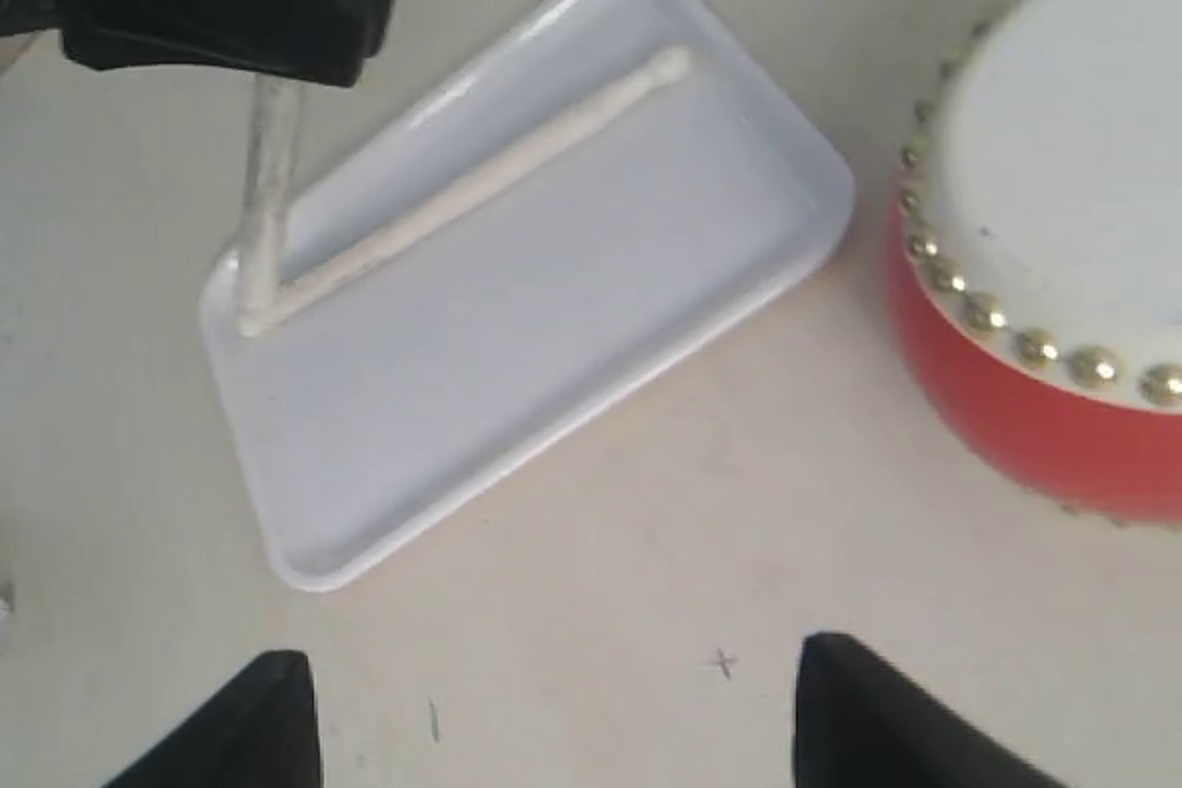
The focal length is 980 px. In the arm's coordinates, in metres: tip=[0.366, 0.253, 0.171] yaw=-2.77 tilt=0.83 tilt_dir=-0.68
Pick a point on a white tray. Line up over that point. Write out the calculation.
White tray: at (397, 399)
Spot straight below the gripper: (851, 762)
Gap right in the image ≈ -0.168 m
Gap up in the image ≈ 0.141 m
Image right, in the arm's axes = (cos(yaw), sin(yaw)) = (cos(-2.77), sin(-2.77)) = (-0.932, -0.363)
Image up, in the arm's axes = (-sin(yaw), cos(yaw)) = (0.363, -0.932)
Move = gap right * image right + gap up * image up = -0.168 * (-0.932, -0.363) + 0.141 * (0.363, -0.932) = (0.208, -0.070) m
Target = tip + move = (0.366, 0.253) + (0.208, -0.070) = (0.574, 0.183) m
Distance to move = sqrt(0.208^2 + (-0.070)^2) = 0.219 m
Lined up already (within 0.02 m)? 0.219 >= 0.02, so no
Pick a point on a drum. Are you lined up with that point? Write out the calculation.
Drum: at (1033, 259)
Spot straight below the gripper: (851, 762)
Gap right in the image ≈ 0.062 m
Gap up in the image ≈ 0.094 m
Image right, in the arm's axes = (cos(yaw), sin(yaw)) = (cos(-2.77), sin(-2.77)) = (-0.932, -0.363)
Image up, in the arm's axes = (-sin(yaw), cos(yaw)) = (0.363, -0.932)
Move = gap right * image right + gap up * image up = 0.062 * (-0.932, -0.363) + 0.094 * (0.363, -0.932) = (-0.024, -0.110) m
Target = tip + move = (0.366, 0.253) + (-0.024, -0.110) = (0.342, 0.143) m
Distance to move = sqrt((-0.024)^2 + (-0.110)^2) = 0.113 m
Lined up (within 0.02 m)? 0.113 >= 0.02, so no
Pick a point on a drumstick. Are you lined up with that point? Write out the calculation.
Drumstick: at (669, 65)
Spot straight below the gripper: (851, 762)
Gap right in the image ≈ -0.047 m
Gap up in the image ≈ 0.261 m
Image right, in the arm's axes = (cos(yaw), sin(yaw)) = (cos(-2.77), sin(-2.77)) = (-0.932, -0.363)
Image up, in the arm's axes = (-sin(yaw), cos(yaw)) = (0.363, -0.932)
Move = gap right * image right + gap up * image up = -0.047 * (-0.932, -0.363) + 0.261 * (0.363, -0.932) = (0.139, -0.226) m
Target = tip + move = (0.366, 0.253) + (0.139, -0.226) = (0.505, 0.027) m
Distance to move = sqrt(0.139^2 + (-0.226)^2) = 0.265 m
Lined up (within 0.02 m)? 0.265 >= 0.02, so no
